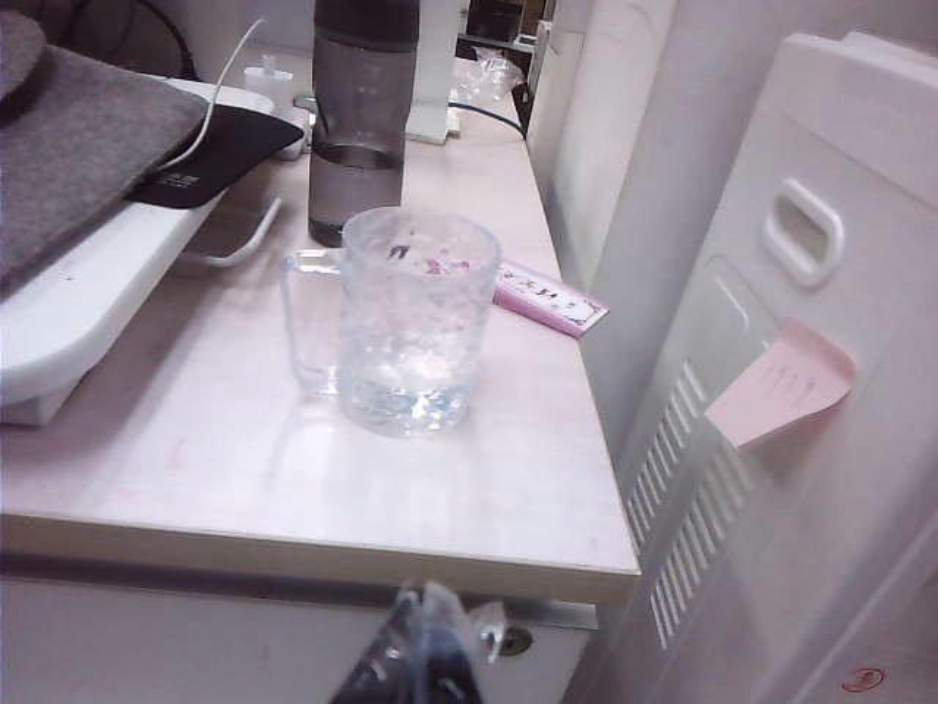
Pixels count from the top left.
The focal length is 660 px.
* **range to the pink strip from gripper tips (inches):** 15.7
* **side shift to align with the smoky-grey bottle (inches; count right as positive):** -3.1
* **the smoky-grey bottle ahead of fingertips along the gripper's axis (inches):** 16.6
